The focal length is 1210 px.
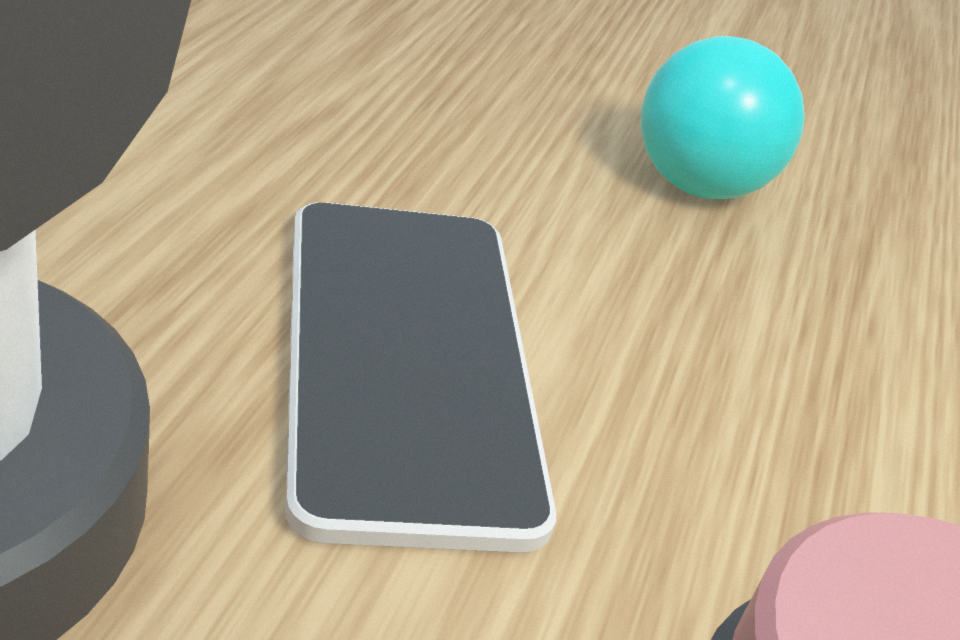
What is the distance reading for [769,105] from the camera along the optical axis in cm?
42.6

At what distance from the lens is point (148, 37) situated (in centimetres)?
19.7

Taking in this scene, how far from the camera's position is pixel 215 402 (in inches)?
12.90

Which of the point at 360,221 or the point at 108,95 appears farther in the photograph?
the point at 360,221

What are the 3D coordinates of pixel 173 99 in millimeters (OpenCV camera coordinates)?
(-114, -82, 448)

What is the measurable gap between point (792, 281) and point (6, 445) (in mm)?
280

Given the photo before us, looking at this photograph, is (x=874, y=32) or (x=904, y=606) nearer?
(x=904, y=606)

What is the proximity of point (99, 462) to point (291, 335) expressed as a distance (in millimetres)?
98

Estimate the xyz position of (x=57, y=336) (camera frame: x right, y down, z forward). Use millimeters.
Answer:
(-100, 4, 285)

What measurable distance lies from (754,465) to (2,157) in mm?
232

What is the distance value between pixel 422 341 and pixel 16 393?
5.14 inches

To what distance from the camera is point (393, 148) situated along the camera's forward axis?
451 mm

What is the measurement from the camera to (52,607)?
9.81 inches

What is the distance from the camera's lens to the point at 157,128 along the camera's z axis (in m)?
0.43

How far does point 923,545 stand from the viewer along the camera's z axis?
16.7 centimetres

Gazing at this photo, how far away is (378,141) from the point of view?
1.486 ft

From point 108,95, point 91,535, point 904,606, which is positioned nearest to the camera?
point 904,606
